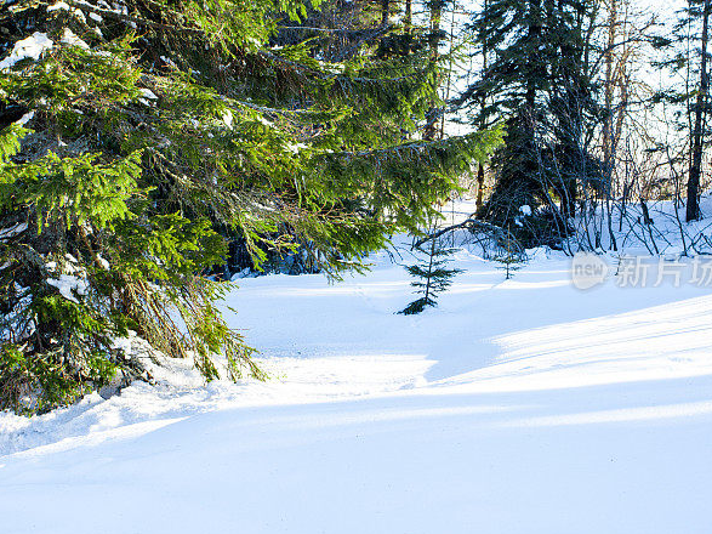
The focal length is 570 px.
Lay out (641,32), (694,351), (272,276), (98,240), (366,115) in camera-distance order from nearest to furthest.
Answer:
(694,351) < (98,240) < (366,115) < (272,276) < (641,32)

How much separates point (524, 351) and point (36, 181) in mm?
5458

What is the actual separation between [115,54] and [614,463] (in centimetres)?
478

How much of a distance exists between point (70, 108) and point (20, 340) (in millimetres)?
2213

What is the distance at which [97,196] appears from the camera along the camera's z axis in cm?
396

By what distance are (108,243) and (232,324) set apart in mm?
4458

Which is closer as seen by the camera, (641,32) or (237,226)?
(237,226)

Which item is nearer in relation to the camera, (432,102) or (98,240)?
(98,240)

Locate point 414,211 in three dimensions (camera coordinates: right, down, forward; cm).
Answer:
(61, -58, 604)

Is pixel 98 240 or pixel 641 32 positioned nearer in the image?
pixel 98 240

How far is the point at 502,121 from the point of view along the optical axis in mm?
5269

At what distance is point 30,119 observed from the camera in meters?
5.19

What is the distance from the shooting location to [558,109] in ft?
58.0

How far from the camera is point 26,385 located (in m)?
5.18

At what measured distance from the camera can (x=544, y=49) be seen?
58.3 ft

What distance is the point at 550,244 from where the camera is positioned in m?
18.4

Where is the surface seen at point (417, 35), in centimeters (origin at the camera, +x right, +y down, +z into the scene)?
(175, -654, 1622)

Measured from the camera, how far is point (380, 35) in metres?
14.9

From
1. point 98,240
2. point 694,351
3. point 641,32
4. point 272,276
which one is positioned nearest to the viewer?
point 694,351

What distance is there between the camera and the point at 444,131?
86.7 ft

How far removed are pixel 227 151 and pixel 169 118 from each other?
23.2 inches

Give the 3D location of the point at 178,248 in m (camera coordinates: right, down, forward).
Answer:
(-1.72, -0.18, 5.56)

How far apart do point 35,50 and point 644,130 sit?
19.2m
